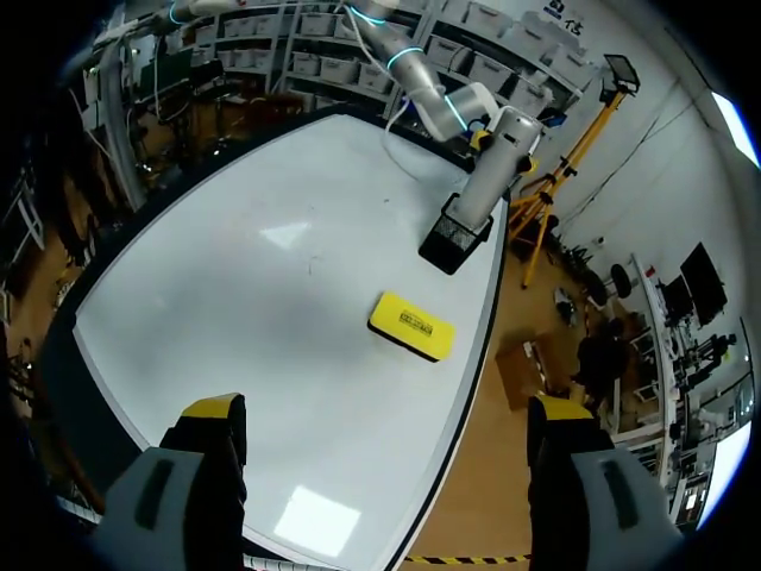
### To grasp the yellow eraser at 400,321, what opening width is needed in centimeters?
5.2 cm

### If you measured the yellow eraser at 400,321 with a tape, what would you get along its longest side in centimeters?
11.0 cm

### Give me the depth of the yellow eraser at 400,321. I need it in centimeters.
31.3 cm

